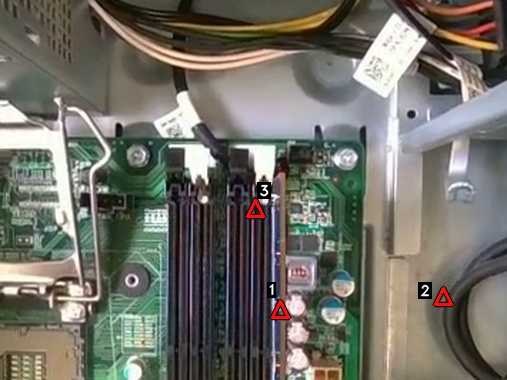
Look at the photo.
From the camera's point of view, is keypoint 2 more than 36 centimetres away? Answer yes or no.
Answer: No.
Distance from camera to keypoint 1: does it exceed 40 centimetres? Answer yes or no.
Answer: No.
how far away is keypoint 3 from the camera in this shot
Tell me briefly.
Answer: Somewhere near 19.0 centimetres.
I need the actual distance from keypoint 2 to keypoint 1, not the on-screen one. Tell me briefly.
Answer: About 6.7 centimetres apart.
